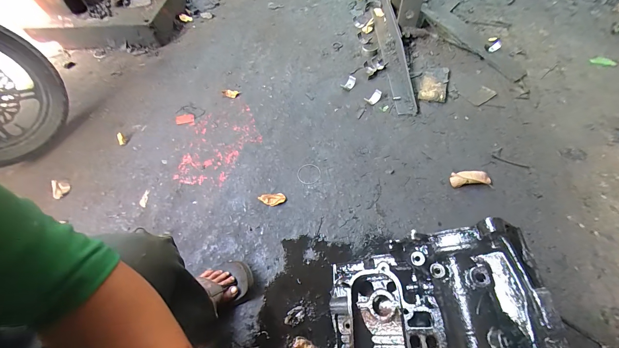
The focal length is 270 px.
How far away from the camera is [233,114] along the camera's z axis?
3.635 feet

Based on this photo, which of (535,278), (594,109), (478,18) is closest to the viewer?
(535,278)

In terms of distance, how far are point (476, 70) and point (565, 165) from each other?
496 mm

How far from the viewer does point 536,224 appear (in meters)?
0.771

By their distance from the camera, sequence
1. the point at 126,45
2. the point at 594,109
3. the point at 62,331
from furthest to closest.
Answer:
1. the point at 126,45
2. the point at 594,109
3. the point at 62,331

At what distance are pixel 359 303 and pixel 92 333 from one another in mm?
402

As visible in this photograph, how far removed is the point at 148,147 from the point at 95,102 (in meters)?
0.479

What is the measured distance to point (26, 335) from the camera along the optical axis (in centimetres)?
27.3

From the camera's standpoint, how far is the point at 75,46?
152.3cm

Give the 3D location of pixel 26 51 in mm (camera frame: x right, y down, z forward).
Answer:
(-1081, -466, 1029)

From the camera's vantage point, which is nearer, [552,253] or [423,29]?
[552,253]

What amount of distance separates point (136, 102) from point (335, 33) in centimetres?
98.7

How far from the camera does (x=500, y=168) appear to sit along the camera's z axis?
2.859ft

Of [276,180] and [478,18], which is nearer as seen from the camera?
[276,180]

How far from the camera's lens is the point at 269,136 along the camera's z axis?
102.5 cm

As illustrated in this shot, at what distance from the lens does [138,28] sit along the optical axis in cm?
143.2

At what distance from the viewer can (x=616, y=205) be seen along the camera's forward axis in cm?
80.5

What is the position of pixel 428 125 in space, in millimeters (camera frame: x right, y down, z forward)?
(435, -179, 989)

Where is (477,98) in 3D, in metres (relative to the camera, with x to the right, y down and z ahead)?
(0.648, -0.291, 1.041)

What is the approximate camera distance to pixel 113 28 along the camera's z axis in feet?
4.848

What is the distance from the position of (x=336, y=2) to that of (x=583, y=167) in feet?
4.222

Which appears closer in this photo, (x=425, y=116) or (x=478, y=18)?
(x=425, y=116)

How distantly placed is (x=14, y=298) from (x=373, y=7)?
5.138 ft
